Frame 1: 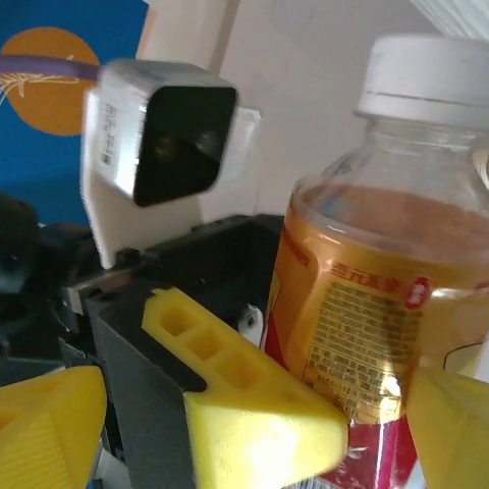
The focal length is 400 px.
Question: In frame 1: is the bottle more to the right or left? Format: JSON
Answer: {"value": "right"}

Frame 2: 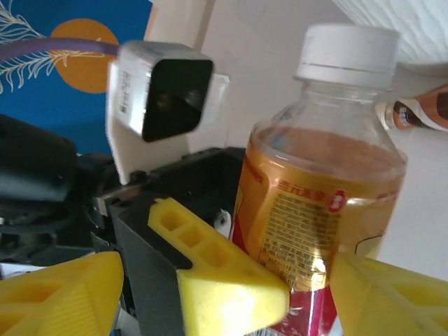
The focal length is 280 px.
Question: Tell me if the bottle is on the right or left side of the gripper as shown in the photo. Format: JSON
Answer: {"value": "right"}

